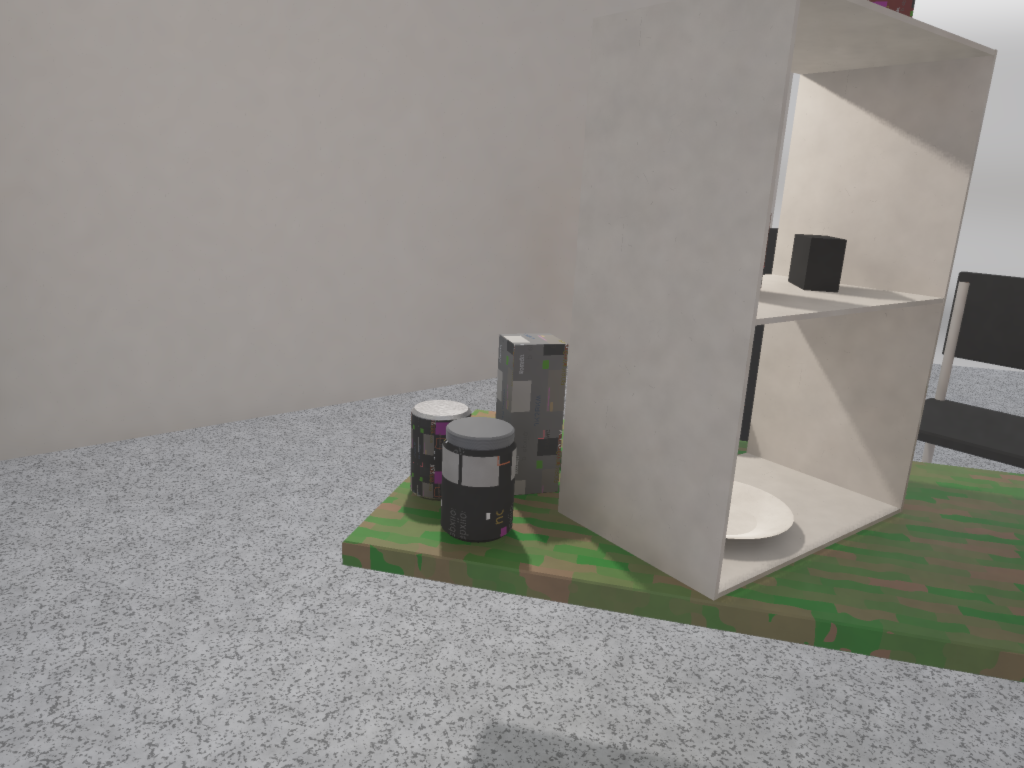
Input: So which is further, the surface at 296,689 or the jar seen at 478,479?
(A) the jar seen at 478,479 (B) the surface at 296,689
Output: (B) the surface at 296,689
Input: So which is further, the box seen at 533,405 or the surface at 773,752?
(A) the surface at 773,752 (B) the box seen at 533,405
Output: (A) the surface at 773,752
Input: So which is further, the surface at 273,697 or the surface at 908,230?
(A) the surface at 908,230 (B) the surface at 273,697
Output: (B) the surface at 273,697
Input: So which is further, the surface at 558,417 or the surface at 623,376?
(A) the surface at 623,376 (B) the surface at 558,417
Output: (B) the surface at 558,417
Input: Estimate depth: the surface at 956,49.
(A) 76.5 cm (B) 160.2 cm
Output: (A) 76.5 cm
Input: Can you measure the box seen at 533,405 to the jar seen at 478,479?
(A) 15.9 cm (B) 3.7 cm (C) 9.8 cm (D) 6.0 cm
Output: (A) 15.9 cm
